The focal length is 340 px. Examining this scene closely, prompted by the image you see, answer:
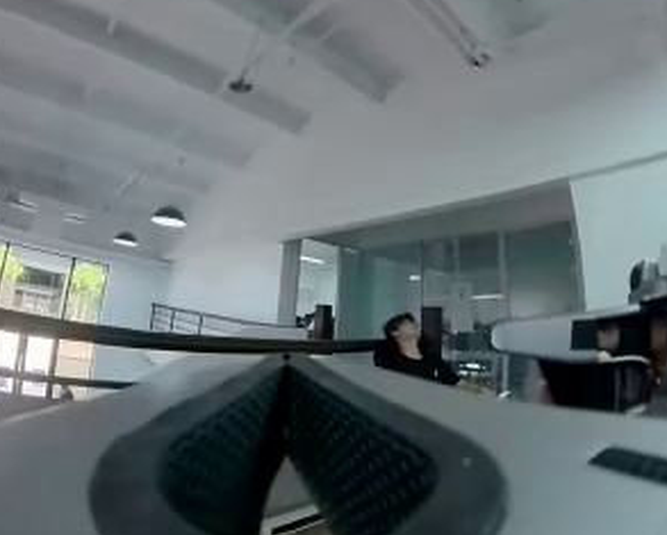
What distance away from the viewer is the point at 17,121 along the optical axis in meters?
3.642

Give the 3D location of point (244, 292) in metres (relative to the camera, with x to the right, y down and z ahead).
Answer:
(-1.398, 0.428, 5.406)

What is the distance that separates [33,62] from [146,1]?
2.138 metres

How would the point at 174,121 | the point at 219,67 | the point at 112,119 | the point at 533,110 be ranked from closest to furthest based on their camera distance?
the point at 533,110, the point at 219,67, the point at 112,119, the point at 174,121

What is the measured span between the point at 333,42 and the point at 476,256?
11.225 feet

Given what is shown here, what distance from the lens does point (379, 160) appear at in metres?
3.586

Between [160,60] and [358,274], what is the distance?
451.4 centimetres

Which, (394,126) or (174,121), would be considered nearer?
(394,126)

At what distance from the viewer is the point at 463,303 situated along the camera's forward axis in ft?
16.023

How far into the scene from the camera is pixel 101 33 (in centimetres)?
252.8

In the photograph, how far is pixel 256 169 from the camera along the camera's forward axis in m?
5.302

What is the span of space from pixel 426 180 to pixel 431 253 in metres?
2.288

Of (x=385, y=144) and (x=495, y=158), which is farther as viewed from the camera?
(x=385, y=144)

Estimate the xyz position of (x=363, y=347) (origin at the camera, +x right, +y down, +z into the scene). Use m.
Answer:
(0.189, 0.506, 2.230)

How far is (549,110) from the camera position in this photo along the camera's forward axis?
7.659ft

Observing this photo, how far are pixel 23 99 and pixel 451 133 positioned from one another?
5571 mm

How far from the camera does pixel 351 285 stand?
5.967 meters

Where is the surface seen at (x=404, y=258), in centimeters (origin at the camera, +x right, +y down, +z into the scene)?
(115.4, -13.2, 568.6)

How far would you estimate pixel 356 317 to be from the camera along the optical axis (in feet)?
19.562

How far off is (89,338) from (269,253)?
3901 millimetres

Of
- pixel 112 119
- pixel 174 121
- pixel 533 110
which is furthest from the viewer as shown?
pixel 174 121

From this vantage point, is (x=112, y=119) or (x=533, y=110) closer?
(x=533, y=110)

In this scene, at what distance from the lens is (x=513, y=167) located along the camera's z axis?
2.582 m
